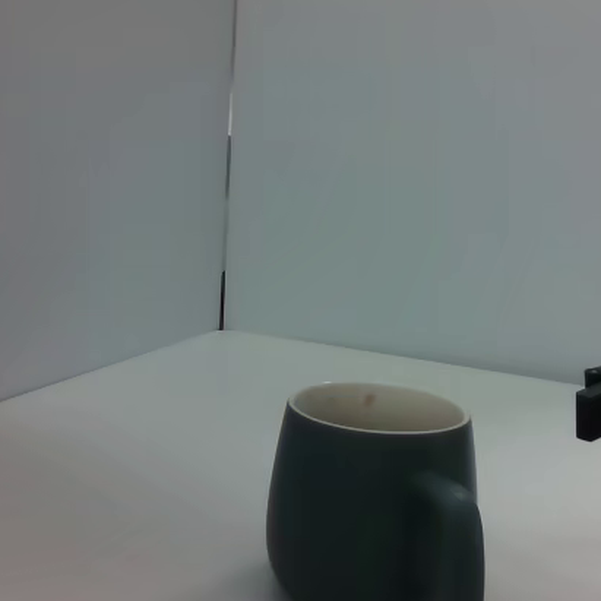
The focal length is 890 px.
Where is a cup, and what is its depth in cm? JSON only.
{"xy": [375, 538], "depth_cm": 36.5}
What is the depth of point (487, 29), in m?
0.76
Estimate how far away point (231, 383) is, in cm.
73.2
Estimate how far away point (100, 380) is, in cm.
72.6
